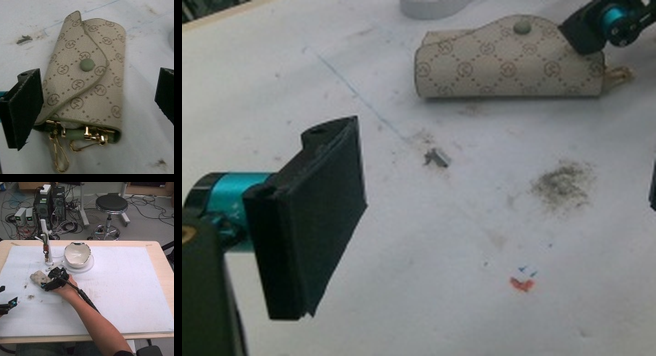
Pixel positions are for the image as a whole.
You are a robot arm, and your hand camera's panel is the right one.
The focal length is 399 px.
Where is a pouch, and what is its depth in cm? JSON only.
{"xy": [510, 57], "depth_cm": 22.5}
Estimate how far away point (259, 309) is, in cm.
16.0
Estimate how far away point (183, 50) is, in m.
0.327
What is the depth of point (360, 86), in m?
0.265
